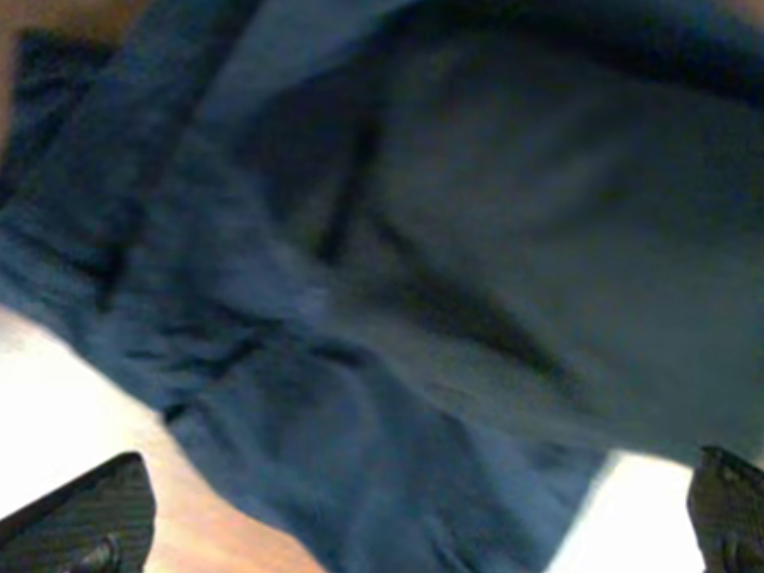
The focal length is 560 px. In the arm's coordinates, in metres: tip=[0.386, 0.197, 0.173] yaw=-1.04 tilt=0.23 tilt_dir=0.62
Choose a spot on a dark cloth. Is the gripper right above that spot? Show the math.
Dark cloth: at (193, 211)
Spot straight below the gripper: (430, 291)
Error right in the picture ≈ -0.098 m
Error up in the picture ≈ 0.032 m
Picture right, in the arm's axes = (cos(yaw), sin(yaw)) = (cos(-1.04), sin(-1.04)) = (0.506, -0.862)
Picture up, in the arm's axes = (-sin(yaw), cos(yaw)) = (0.862, 0.506)
Move = error right × picture right + error up × picture up = -0.098 × (0.506, -0.862) + 0.032 × (0.862, 0.506) = (-0.022, 0.101) m
New position = tip + move = (0.386, 0.197) + (-0.022, 0.101) = (0.364, 0.298) m
Length of the move = √((-0.022)² + 0.101²) = 0.103 m
Lined up (within 0.02 m)? 0.103 ≥ 0.02, so no
